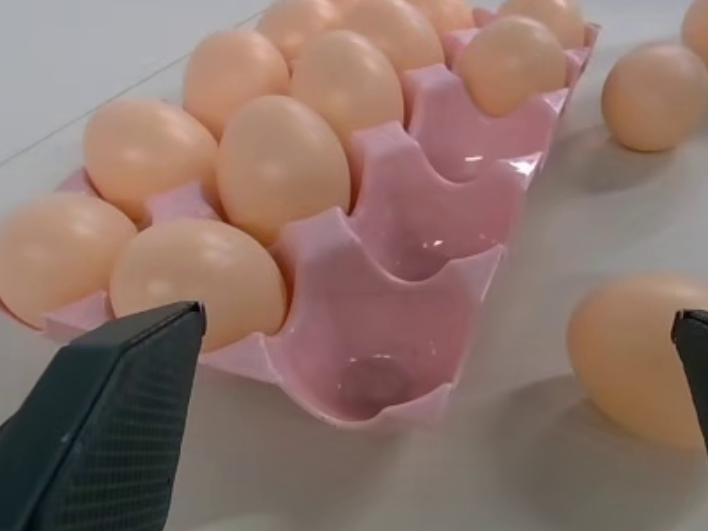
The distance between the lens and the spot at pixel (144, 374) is 3.1 inches.
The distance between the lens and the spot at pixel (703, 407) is 3.7 inches.
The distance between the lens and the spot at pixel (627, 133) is 10.0 inches.
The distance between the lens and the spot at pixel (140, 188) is 7.9 inches.
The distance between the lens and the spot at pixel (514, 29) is 9.1 inches.
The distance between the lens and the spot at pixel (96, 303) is 6.6 inches.
